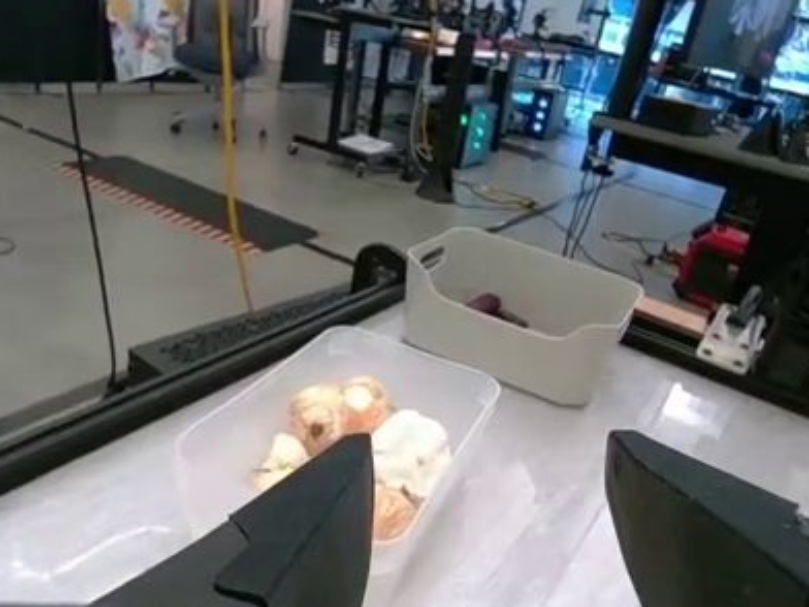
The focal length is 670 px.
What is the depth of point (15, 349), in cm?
201.5
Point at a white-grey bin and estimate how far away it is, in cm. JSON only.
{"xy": [572, 300], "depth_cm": 65.1}
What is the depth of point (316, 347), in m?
0.46
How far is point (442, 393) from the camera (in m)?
0.47
